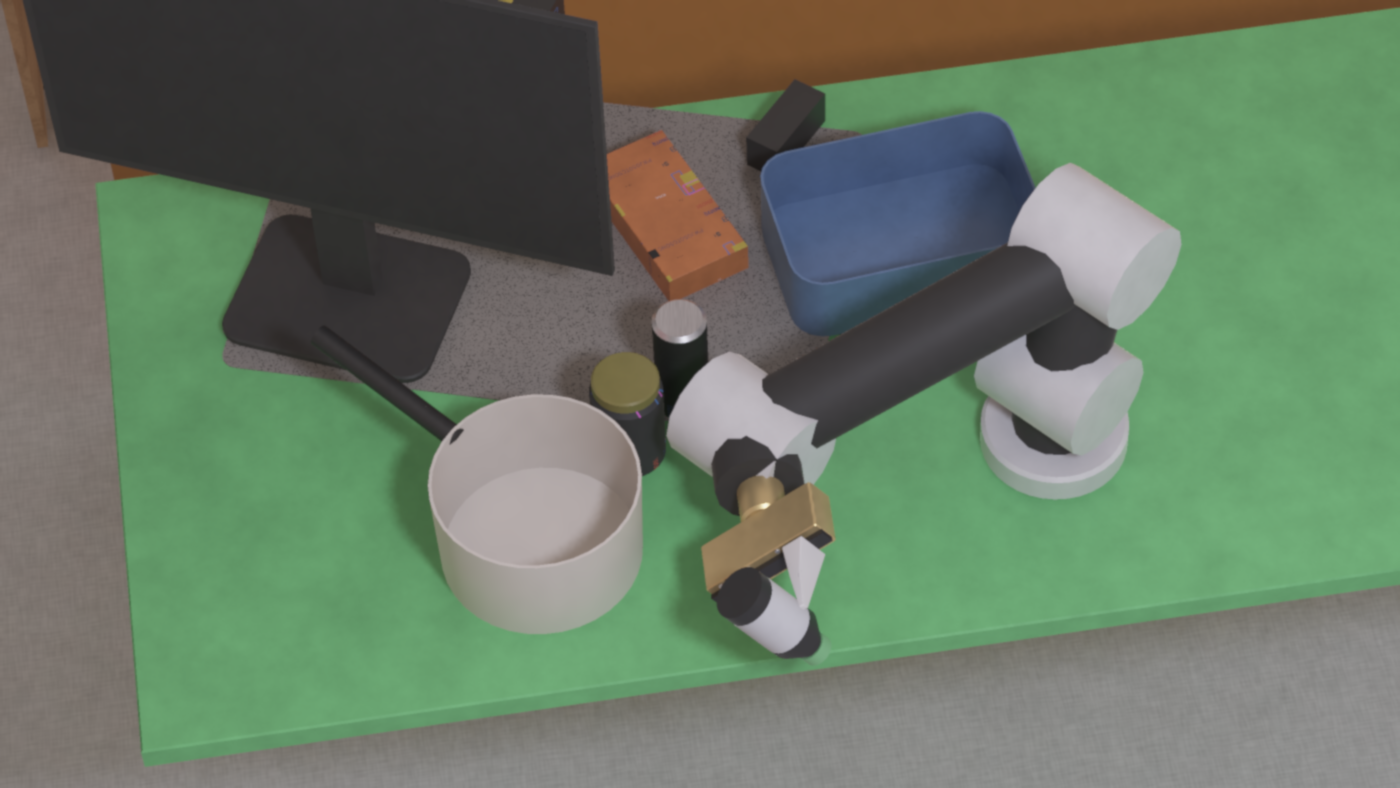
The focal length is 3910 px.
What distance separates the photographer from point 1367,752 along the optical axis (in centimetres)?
448.1

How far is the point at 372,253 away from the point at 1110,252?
77.6 centimetres

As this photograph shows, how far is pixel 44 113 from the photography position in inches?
200.66

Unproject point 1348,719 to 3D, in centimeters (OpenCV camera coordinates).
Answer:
(74.9, 37.6, 450.9)

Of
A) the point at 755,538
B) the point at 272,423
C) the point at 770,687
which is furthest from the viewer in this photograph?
the point at 770,687

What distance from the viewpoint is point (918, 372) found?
11.870 ft

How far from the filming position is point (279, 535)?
3767 millimetres

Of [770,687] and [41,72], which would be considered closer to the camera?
[41,72]

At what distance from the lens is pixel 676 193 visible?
12.991 feet

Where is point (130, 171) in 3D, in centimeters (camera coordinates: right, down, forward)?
(-65.0, -25.4, 446.0)

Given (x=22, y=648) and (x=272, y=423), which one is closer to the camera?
(x=272, y=423)

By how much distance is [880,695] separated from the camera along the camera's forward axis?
4545 millimetres

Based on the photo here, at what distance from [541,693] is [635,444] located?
26.4cm

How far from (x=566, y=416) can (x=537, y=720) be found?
2.897 feet

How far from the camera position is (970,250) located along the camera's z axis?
3949 millimetres

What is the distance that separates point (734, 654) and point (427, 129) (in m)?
0.57

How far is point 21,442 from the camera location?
188.84 inches
